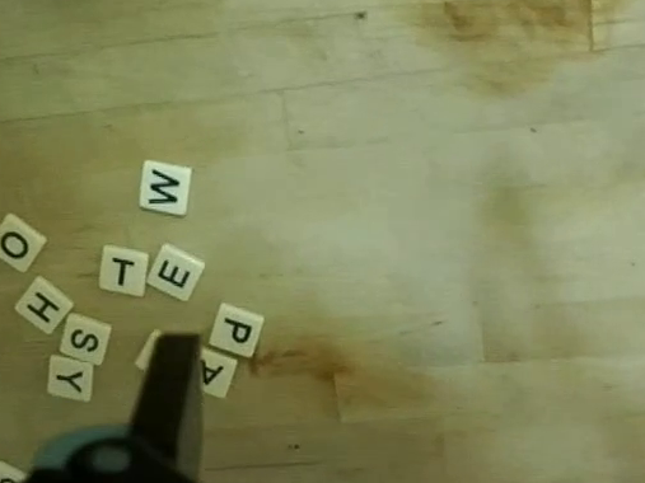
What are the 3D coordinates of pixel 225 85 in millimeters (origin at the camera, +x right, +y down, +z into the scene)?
(-36, -57, 346)

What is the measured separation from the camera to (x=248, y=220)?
361mm

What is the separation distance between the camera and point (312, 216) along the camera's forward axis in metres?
0.358

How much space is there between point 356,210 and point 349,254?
1.8cm

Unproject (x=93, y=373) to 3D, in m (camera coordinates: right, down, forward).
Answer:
(-0.097, 0.056, 0.389)

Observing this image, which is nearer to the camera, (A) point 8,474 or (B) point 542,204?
(B) point 542,204

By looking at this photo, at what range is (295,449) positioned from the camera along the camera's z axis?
0.391 m

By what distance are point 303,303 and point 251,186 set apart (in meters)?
0.051

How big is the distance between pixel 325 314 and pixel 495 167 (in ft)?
0.286

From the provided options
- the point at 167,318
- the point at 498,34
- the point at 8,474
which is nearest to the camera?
the point at 498,34

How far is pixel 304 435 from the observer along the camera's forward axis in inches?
15.30

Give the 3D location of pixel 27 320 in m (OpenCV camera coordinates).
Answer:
(-0.124, 0.034, 0.386)

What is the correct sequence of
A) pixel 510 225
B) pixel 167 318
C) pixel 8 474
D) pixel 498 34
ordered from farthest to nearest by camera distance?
pixel 8 474, pixel 167 318, pixel 510 225, pixel 498 34

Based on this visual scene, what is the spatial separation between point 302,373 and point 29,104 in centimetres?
15.1

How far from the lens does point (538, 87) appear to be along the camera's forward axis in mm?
335

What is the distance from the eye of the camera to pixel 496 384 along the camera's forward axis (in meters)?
0.372

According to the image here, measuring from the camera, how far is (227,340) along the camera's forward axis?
37.6 cm

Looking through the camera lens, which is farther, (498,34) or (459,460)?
(459,460)

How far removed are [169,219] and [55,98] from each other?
6.3cm

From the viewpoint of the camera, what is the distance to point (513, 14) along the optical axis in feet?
1.075

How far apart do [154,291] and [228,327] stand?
3.3 centimetres

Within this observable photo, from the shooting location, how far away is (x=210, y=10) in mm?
338
